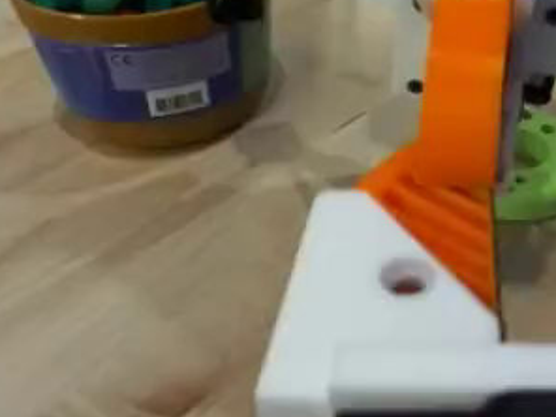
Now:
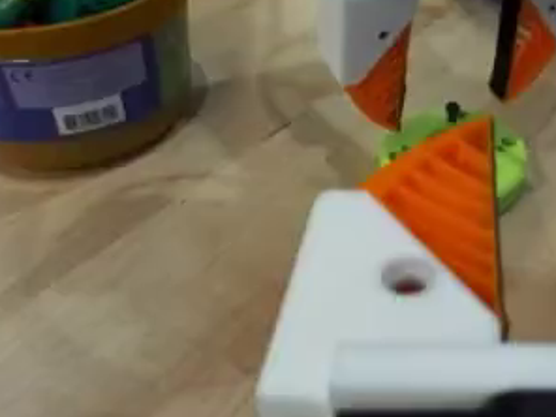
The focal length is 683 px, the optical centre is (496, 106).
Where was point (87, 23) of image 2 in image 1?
[181, 12]
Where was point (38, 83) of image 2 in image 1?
[134, 67]
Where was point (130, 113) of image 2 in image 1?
[214, 99]
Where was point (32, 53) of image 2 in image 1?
[130, 39]
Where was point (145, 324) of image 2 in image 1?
[221, 297]
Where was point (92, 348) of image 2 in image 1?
[173, 316]
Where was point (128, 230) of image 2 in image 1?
[208, 208]
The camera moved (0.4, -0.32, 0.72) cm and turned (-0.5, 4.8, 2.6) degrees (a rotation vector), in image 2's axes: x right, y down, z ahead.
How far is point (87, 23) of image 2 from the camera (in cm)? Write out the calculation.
Match in image 1: (181, 12)
Lens distortion: small
Corrected for the turn = (181, 12) rotated by (0.5, -4.8, -2.6) degrees = (104, 18)
Disparity in x = 104 - 87 = 17 px
Pixels from centre = 104 - 496 = -392 px
Depth = (focal length · move right - pixels from centre · move ahead) / disparity = (683 · 0.4 - (-392) · 0.72) / 17 = (273.2 - (-282.24)) / 17 = 555.44 / 17 = 32.7 cm
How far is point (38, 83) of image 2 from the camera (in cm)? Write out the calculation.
Match in image 1: (134, 67)
Lens distortion: small
Corrected for the turn = (134, 67) rotated by (0.5, -4.8, -2.6) degrees = (55, 78)
Disparity in x = 55 - 38 = 17 px
Pixels from centre = 55 - 496 = -441 px
Depth = (focal length · move right - pixels from centre · move ahead) / disparity = (683 · 0.4 - (-441) · 0.72) / 17 = (273.2 - (-317.52)) / 17 = 590.72 / 17 = 34.7 cm
